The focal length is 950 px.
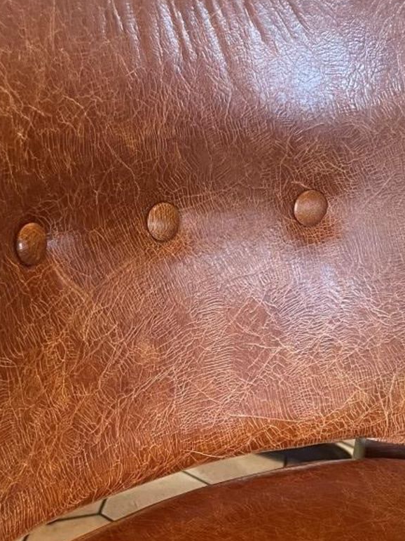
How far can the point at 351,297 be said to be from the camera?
29.7 inches

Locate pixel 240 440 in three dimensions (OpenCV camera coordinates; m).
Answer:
(0.03, 0.14, 0.75)

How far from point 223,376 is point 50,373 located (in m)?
0.15

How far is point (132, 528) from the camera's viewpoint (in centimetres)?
71

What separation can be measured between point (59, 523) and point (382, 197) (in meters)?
0.94

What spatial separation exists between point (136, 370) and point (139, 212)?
0.37ft

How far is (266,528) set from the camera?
71 centimetres

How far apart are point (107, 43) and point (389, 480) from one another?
0.42 m

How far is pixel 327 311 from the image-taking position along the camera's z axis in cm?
75

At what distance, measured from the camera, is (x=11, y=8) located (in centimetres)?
57

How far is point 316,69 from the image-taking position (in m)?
0.69

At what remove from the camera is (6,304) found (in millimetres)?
599

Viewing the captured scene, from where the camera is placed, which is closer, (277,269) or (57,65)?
(57,65)

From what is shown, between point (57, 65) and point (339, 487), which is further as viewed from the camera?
point (339, 487)

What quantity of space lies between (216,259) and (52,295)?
0.45ft

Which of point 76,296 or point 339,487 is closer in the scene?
point 76,296

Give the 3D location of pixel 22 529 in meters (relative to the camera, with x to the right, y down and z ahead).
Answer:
(-0.12, 0.18, 0.63)

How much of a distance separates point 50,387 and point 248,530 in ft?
0.64

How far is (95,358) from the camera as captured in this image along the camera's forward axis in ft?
2.15

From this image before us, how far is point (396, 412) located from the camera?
80cm

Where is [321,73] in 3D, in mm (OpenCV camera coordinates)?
(85, -139, 693)
